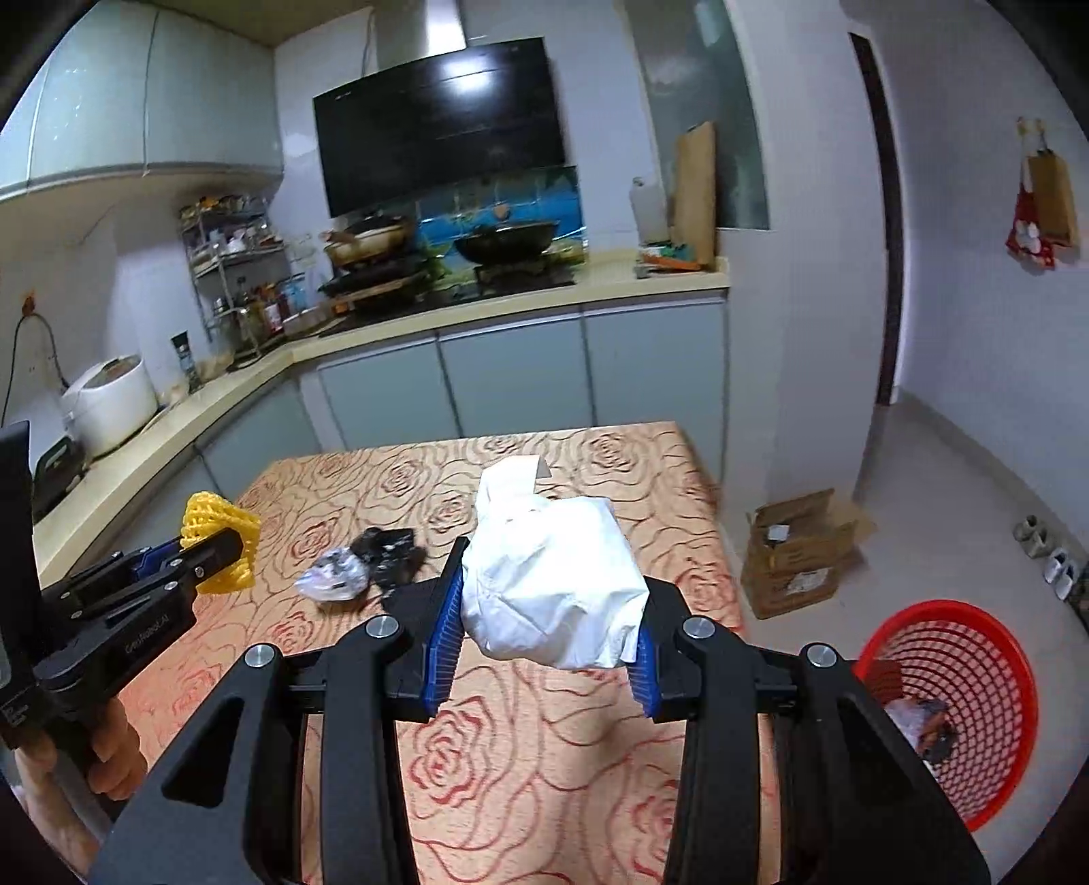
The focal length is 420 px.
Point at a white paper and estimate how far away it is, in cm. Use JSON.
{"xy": [553, 591], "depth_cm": 9.4}
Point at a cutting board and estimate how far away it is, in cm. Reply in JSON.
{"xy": [693, 198], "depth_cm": 91.1}
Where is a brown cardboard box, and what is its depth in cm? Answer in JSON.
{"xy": [788, 576], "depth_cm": 85.1}
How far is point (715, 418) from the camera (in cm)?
111.6
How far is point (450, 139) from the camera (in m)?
1.088
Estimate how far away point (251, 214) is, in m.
1.085
